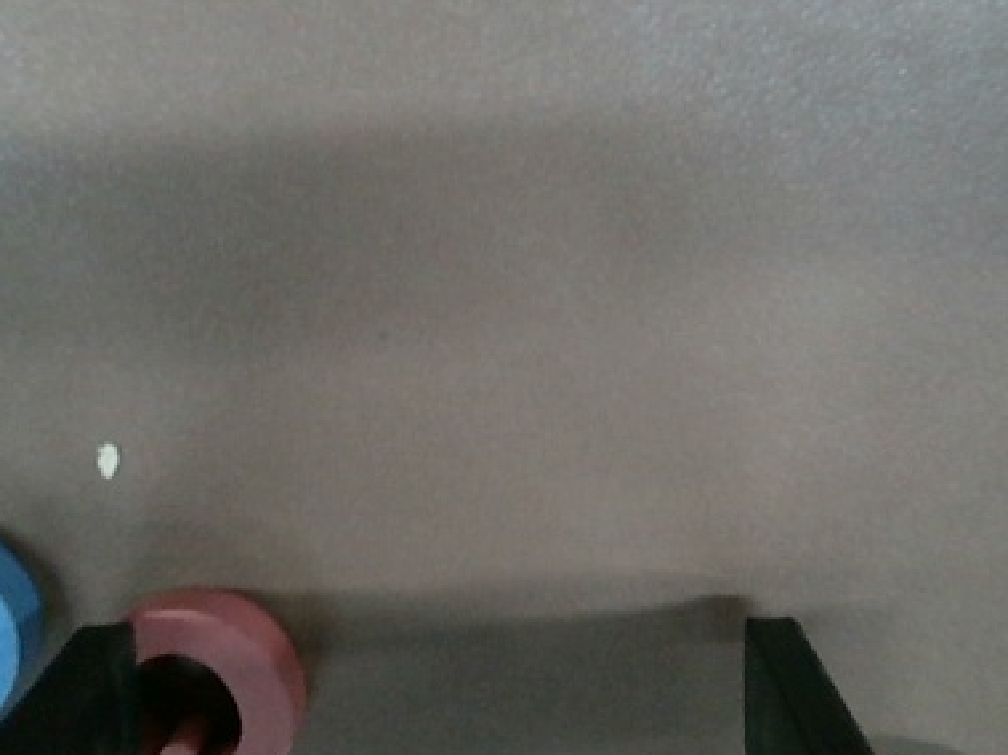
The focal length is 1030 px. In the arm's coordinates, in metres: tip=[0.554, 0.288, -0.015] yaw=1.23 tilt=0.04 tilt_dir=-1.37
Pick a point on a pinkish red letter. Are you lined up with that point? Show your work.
Pinkish red letter: at (216, 700)
Spot straight below the gripper: (441, 639)
Error right in the picture ~ -0.032 m
Error up in the picture ~ -0.003 m
Picture right, in the arm's axes = (cos(yaw), sin(yaw)) = (cos(1.23), sin(1.23)) = (0.334, 0.942)
Picture up, in the arm's axes = (-sin(yaw), cos(yaw)) = (-0.942, 0.334)
Move = error right * picture right + error up * picture up = -0.032 * (0.334, 0.942) + (-0.003) * (-0.942, 0.334) = (-0.008, -0.031) m
New position = tip + move = (0.554, 0.288) + (-0.008, -0.031) = (0.546, 0.257) m
Length of the move = sqrt((-0.008)**2 + (-0.031)**2) = 0.032 m
Lined up (within 0.02 m)? 0.032 >= 0.02, so no
